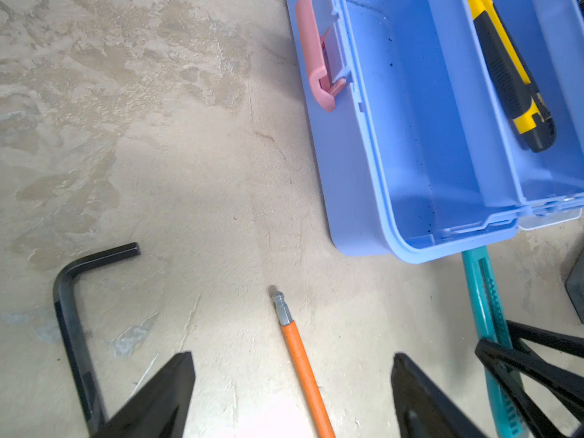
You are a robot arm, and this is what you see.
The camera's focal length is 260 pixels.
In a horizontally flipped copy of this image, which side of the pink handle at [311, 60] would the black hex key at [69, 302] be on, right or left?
right

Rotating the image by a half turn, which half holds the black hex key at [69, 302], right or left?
right

